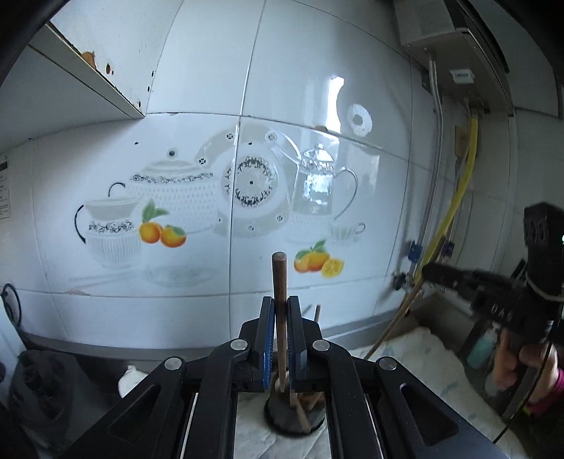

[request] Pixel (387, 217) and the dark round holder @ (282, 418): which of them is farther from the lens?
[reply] pixel (387, 217)
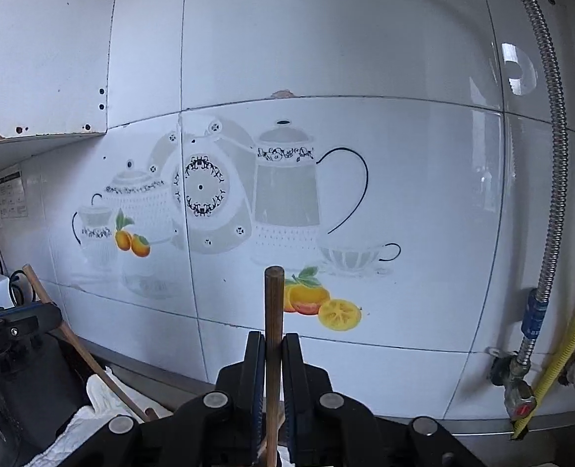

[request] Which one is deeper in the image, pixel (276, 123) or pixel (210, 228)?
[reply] pixel (210, 228)
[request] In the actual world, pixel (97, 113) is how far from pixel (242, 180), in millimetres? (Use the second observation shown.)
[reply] 198mm
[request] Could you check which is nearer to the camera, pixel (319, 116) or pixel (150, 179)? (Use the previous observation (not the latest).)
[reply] pixel (150, 179)
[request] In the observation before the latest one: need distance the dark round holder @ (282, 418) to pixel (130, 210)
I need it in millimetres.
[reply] 427mm
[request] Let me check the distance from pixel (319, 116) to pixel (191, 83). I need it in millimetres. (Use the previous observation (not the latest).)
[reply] 211mm
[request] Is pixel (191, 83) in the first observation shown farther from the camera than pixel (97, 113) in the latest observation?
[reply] no
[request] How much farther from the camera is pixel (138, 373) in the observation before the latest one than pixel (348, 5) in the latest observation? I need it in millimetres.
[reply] 88mm
